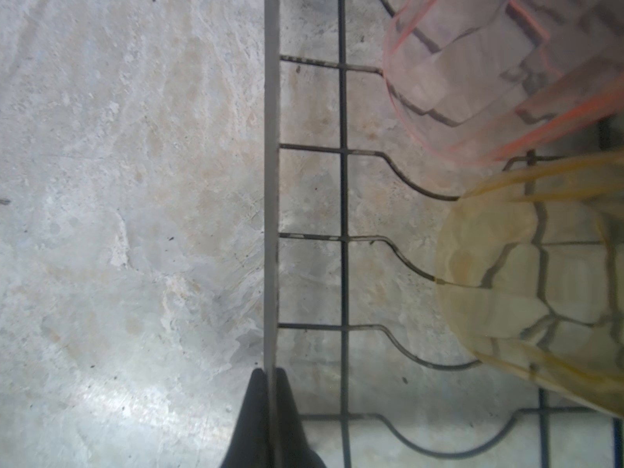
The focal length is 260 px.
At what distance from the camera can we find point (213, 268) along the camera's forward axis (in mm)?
126

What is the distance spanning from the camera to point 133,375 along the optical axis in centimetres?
11.5

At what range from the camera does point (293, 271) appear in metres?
0.135

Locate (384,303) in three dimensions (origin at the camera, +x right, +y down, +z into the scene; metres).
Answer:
(0.036, 0.034, 0.146)

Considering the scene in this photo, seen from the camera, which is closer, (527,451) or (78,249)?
(78,249)

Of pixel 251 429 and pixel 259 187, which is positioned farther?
pixel 259 187

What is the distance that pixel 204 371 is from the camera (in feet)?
0.403

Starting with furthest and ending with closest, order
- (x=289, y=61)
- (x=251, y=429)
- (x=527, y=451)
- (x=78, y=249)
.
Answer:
1. (x=527, y=451)
2. (x=289, y=61)
3. (x=78, y=249)
4. (x=251, y=429)

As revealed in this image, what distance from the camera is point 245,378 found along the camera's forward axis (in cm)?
12.7

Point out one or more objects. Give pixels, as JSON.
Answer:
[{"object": "pink tumbler", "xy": [460, 80]}]

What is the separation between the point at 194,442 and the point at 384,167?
0.534 ft

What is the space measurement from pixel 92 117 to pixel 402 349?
19.4cm

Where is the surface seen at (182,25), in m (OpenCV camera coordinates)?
(-0.067, -0.101, 0.126)

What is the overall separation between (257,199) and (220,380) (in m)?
0.087

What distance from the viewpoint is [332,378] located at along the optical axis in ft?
0.451

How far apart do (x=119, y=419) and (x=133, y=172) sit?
0.373 ft

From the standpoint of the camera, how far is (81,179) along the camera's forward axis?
0.112 m

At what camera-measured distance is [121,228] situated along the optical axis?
11.6 centimetres
